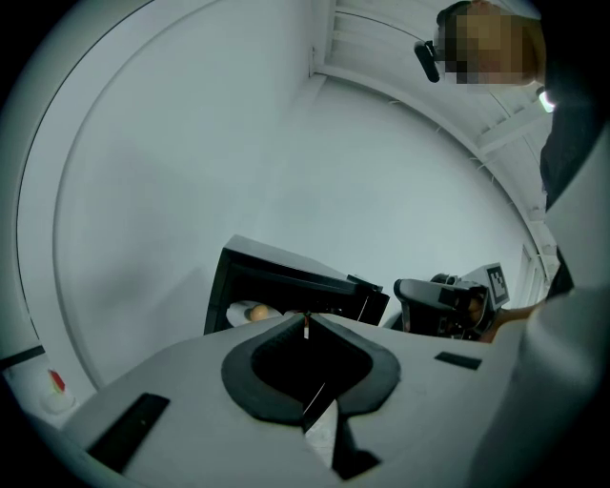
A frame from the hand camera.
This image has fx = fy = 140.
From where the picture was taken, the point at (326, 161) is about 0.981 m away.
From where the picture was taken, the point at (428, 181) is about 1.004 m away.
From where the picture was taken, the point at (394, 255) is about 1.004 m away.
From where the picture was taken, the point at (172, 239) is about 0.439 m away.
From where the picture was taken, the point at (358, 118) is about 0.983 m away.
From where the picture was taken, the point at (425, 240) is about 1.012 m away.
